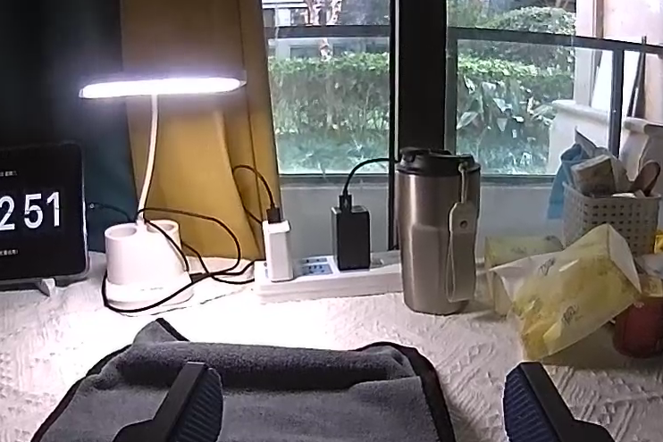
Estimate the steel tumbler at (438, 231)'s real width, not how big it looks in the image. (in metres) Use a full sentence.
A grasp on the steel tumbler at (438, 231) requires a jaw opening of about 0.083 m.
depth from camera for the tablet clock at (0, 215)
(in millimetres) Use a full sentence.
The estimated depth of the tablet clock at (0, 215) from the camera is 594 mm.
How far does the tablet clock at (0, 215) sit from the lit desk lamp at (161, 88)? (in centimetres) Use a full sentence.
The tablet clock at (0, 215) lies at a distance from the lit desk lamp at (161, 88) of about 32.1 cm.
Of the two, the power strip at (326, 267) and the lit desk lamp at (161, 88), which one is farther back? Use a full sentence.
Of the power strip at (326, 267) and the lit desk lamp at (161, 88), the more remote from the camera is the power strip.
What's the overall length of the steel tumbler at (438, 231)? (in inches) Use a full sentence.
A ruler laid along the steel tumbler at (438, 231) would read about 6.6 in.
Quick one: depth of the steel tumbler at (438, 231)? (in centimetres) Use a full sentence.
The steel tumbler at (438, 231) lies at roughly 54.4 cm from the camera.
